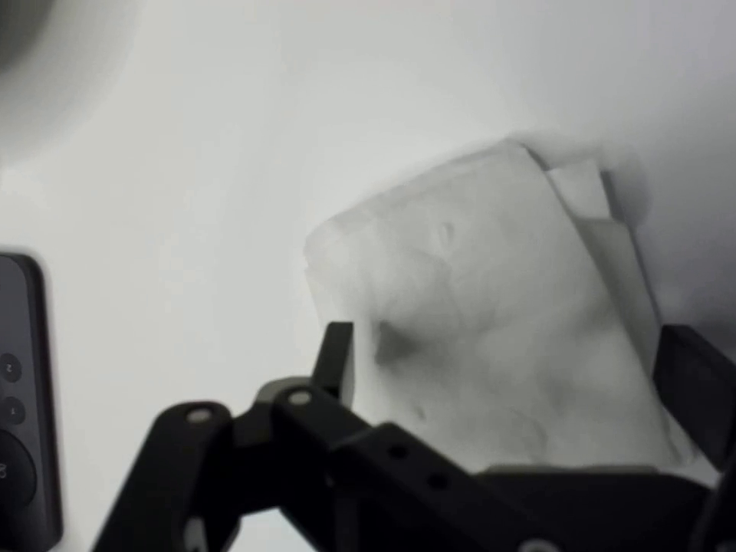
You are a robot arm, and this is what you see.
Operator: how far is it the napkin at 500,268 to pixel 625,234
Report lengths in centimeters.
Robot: It comes to 3.9cm.
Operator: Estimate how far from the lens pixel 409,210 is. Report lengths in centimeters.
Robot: Its depth is about 16.7cm.
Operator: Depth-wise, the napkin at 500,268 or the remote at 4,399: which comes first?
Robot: The napkin is nearer.
